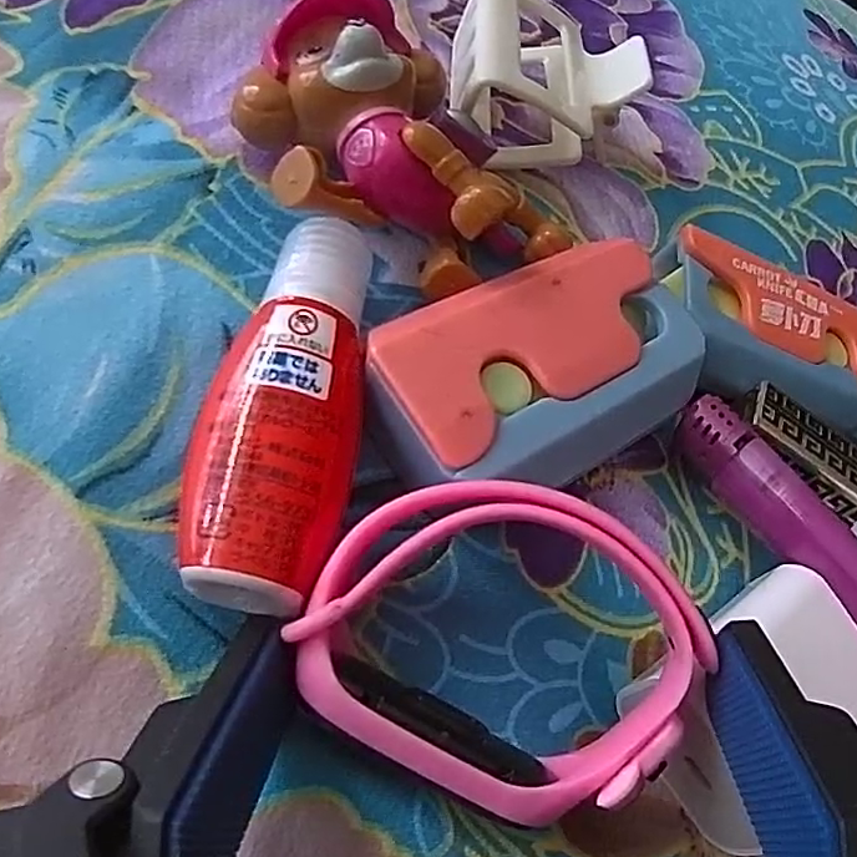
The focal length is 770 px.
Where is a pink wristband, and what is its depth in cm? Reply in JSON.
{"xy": [614, 765], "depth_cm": 10.6}
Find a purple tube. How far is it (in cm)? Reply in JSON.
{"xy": [760, 490], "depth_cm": 14.9}
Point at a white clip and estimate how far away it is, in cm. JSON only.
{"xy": [579, 90], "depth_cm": 18.5}
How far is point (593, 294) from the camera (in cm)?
15.3
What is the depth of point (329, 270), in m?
0.138
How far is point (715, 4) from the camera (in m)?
0.279
